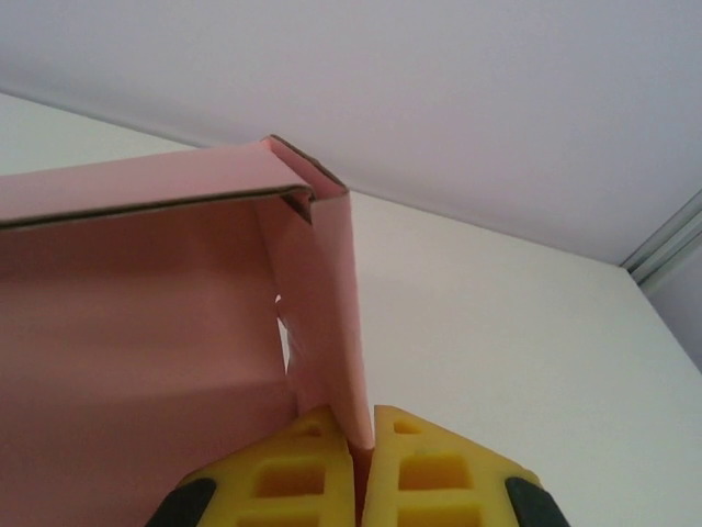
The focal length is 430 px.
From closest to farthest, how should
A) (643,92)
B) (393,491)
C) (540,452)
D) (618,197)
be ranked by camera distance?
(393,491), (540,452), (643,92), (618,197)

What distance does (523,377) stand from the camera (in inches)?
13.89

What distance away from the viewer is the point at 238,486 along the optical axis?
0.201 ft

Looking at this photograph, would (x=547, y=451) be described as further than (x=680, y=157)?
No

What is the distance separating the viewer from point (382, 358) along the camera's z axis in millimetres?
312

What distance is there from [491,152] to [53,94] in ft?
1.49

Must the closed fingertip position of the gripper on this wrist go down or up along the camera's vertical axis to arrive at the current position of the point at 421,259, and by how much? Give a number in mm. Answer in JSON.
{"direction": "up", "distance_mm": 39}

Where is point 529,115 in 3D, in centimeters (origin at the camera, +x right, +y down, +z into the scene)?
(19.0, -15.9, 46.0)

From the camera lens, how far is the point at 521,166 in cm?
50.6

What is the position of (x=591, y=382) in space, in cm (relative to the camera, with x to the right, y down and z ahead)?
(21.3, 10.7, 38.0)

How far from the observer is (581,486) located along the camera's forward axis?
29.6cm

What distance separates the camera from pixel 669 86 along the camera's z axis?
0.44m

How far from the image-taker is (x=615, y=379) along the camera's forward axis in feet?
1.30

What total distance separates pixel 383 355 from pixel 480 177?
0.29 meters

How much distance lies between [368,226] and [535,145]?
22.8cm

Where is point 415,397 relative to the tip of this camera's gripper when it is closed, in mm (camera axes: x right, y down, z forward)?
(42, 58, 204)

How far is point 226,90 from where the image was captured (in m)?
0.43

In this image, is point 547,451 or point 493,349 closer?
point 547,451

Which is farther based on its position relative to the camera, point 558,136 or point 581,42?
point 558,136

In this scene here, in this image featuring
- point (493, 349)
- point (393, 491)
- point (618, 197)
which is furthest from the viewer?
point (618, 197)

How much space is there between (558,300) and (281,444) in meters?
0.45

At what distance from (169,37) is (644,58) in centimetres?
45.8

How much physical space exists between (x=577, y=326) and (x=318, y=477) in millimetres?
434

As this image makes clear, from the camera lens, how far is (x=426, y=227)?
0.46 meters

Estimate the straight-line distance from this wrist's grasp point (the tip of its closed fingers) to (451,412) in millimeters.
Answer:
228

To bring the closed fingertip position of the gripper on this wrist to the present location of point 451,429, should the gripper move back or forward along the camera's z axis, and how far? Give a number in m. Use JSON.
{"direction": "forward", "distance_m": 0.196}

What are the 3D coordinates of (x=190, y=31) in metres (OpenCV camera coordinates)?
(-0.149, -0.212, 0.389)
